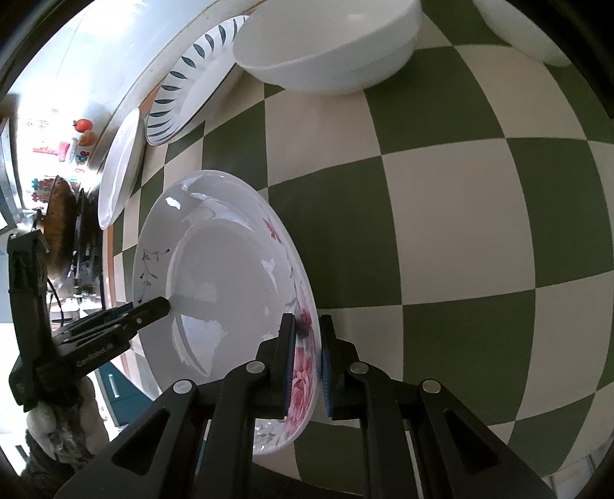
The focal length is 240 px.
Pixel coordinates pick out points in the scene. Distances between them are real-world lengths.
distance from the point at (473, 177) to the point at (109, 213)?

About 19.2 inches

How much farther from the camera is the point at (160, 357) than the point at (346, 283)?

About 2.2 inches

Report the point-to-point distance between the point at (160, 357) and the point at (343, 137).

About 9.3 inches

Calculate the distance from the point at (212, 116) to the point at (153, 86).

About 11.9 inches

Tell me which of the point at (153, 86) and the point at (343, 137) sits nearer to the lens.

The point at (343, 137)

